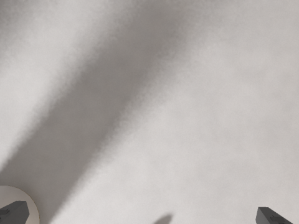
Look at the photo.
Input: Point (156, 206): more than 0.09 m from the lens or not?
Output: yes
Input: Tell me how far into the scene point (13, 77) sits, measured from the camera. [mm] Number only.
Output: 244
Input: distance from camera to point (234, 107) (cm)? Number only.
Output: 23.1
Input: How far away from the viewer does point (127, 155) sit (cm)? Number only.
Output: 23.0
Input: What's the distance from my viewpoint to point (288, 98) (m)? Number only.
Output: 0.229
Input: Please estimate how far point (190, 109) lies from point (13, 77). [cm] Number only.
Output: 17.2
